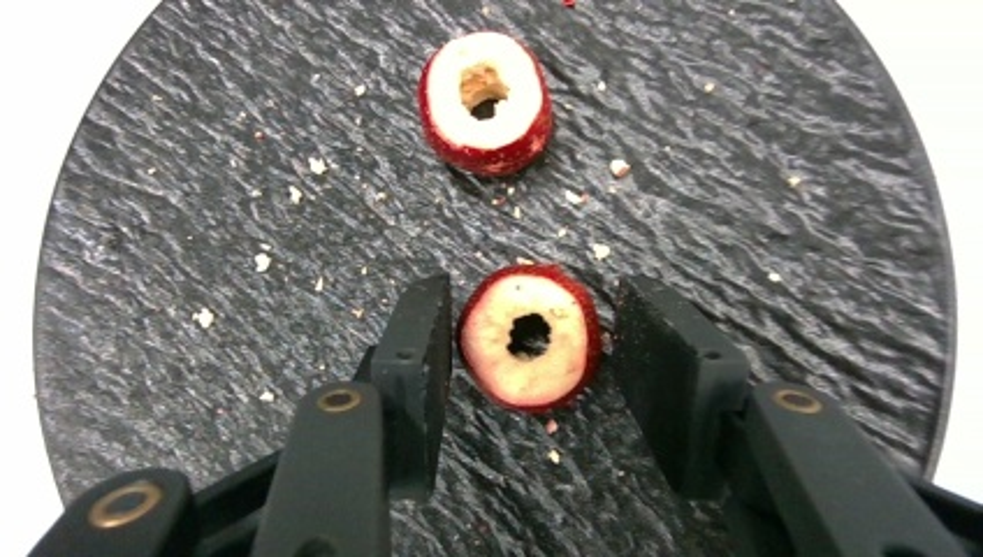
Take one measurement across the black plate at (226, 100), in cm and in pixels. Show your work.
Actual size ≈ 20.6 cm
Opposite edges: (43, 250), (942, 223)
Size in the image = sqrt((942 - 43)^2 + (250 - 223)^2) = 899 px
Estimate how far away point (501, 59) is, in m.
0.106
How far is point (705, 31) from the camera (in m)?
0.110
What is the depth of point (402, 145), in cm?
12.9
